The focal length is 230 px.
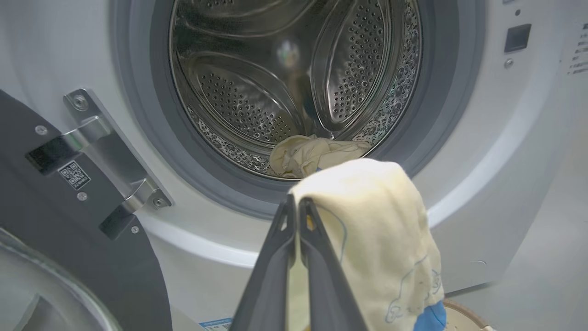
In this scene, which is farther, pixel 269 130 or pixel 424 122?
pixel 269 130

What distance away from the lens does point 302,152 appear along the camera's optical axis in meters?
0.449

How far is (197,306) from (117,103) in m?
0.319

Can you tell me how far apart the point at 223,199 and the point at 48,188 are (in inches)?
5.62

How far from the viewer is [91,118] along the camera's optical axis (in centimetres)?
19.5

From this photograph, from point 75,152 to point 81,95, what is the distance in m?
0.051

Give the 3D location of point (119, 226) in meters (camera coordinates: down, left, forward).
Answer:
(0.047, 0.160, 0.203)

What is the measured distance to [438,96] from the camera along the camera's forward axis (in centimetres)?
23.1

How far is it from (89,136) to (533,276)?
82.3cm

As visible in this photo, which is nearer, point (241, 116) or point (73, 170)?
point (73, 170)

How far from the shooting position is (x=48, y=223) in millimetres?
153

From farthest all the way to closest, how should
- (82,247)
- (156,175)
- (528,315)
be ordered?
(528,315)
(156,175)
(82,247)

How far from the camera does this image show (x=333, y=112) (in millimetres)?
570

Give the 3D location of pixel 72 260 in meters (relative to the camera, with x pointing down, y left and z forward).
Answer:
(0.066, 0.170, 0.165)

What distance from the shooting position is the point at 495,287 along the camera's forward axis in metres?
0.464

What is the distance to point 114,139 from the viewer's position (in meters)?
0.206

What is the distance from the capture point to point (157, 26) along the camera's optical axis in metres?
0.178
